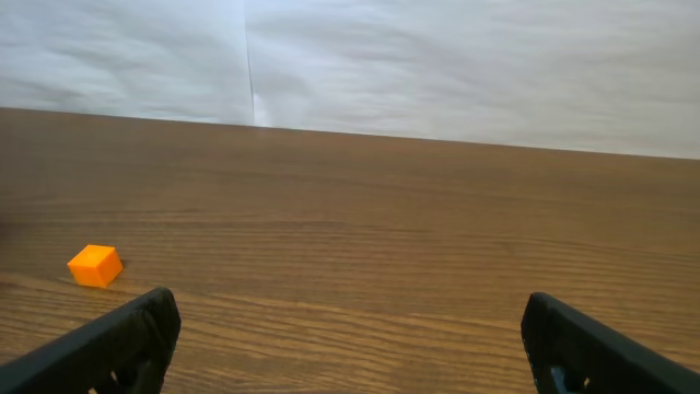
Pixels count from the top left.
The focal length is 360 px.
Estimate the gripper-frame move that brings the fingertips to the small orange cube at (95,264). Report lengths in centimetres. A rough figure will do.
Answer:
Left by 23 centimetres, then down by 12 centimetres, then forward by 17 centimetres
